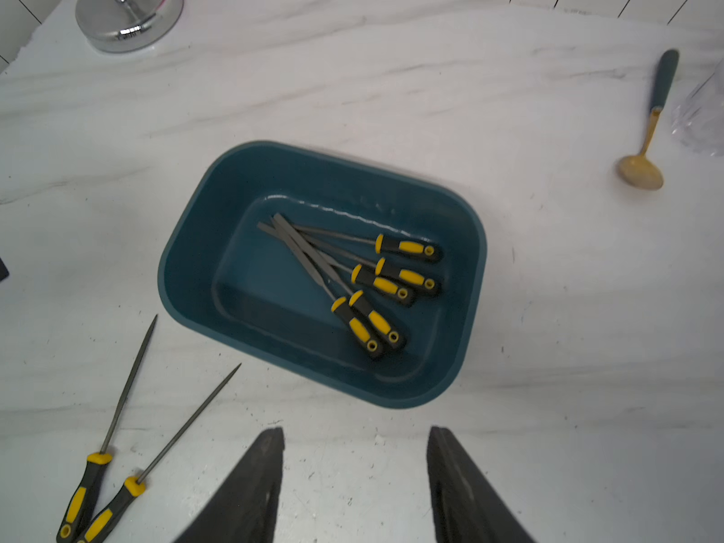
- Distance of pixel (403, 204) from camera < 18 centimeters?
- no
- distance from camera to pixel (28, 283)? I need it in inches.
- approx. 12.7 inches
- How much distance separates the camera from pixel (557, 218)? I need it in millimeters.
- approx. 311 millimeters
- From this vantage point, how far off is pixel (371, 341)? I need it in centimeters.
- approx. 26.6 centimeters
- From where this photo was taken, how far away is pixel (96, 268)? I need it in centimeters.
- approx. 32.3 centimeters
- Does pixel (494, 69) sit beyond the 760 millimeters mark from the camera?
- no
